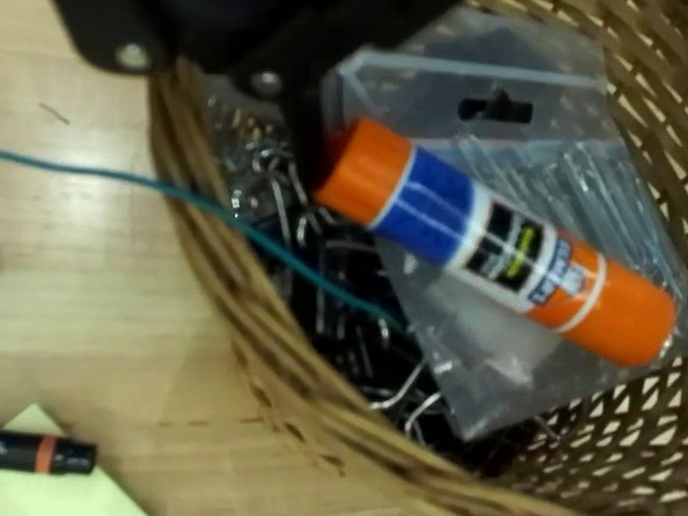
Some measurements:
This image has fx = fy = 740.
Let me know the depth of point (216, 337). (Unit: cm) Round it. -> 30
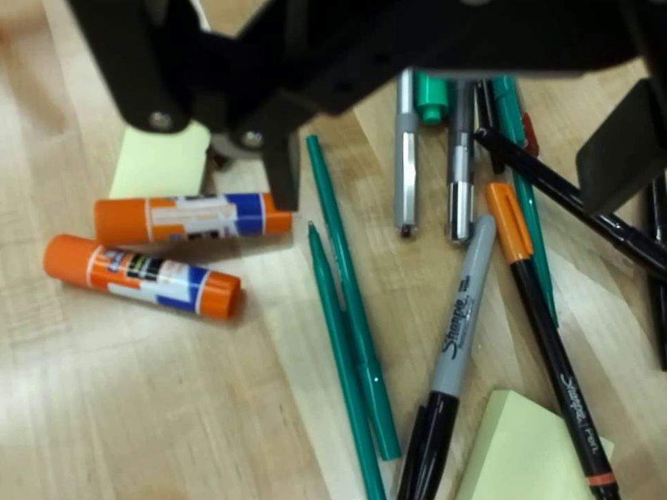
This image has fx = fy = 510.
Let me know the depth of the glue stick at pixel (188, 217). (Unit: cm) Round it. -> 21
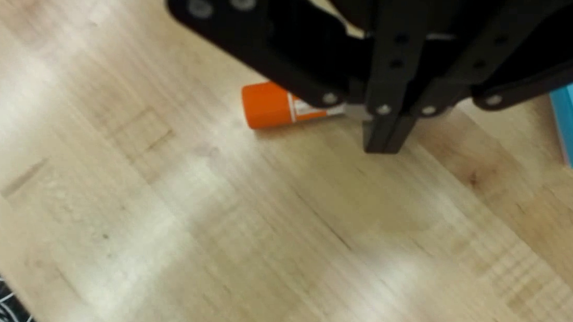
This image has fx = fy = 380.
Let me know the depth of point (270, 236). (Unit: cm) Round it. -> 17
